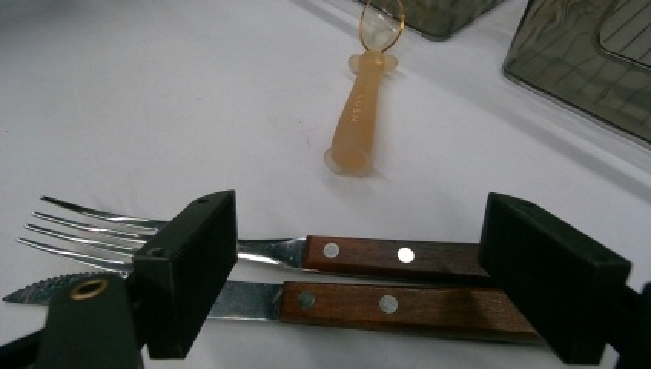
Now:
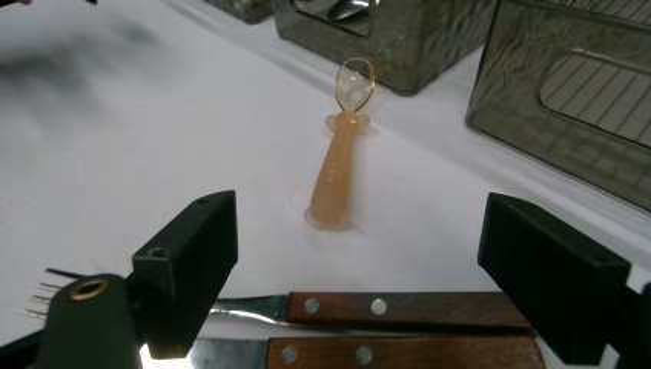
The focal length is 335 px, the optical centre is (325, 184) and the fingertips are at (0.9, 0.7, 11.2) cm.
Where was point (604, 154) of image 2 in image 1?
out of view
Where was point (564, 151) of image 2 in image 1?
[614, 104]
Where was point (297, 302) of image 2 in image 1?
[315, 246]
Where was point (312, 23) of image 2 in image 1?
out of view
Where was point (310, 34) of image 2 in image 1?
out of view
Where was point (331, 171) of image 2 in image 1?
[356, 111]
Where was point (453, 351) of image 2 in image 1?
[487, 304]
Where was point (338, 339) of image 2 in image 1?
[360, 286]
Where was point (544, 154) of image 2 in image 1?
[590, 107]
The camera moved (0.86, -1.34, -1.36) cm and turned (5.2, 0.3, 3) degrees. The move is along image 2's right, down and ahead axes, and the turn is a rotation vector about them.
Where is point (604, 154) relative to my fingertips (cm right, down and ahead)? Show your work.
In image 1: out of view, so can't triangulate
Depth by eye ≈ 15.5 cm
Right of the camera = (x - centre x) · depth / focal length = (604 - 325) · 15.5 / 335 = 12.9 cm
Down from the camera = (y - centre y) · depth / focal length = (154 - 184) · 15.5 / 335 = -1.4 cm
From the fingertips = (right, down, depth) - fingertips = (12.9, -1.4, 15.5) - (0.9, 0.7, 11.2) = (12.0, -2.1, 4.3) cm
Between the fingers? no
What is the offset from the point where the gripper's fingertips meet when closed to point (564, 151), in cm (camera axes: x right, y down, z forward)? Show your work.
In image 1: (614, 104)
Lens distortion: small
With the camera's turn undone = (614, 104) rotated by (-5.2, -0.3, -3) degrees = (602, 121)
Disparity in x = 602 - 564 = 38 px
Pixels from centre = 602 - 325 = 277 px
Depth = (focal length · move right - pixels from centre · move ahead) / disparity = (335 · 0.86 - 277 · (-1.36)) / 38 = (288.1 - (-376.72)) / 38 = 664.82 / 38 = 17.5 cm
Right of the camera = (x - centre x) · depth / focal length = (564 - 325) · 17.5 / 335 = 12.5 cm
Down from the camera = (y - centre y) · depth / focal length = (151 - 184) · 17.5 / 335 = -1.7 cm
From the fingertips = (right, down, depth) - fingertips = (12.5, -1.7, 17.5) - (0.9, 0.7, 11.2) = (11.6, -2.4, 6.3) cm
Between the fingers? no
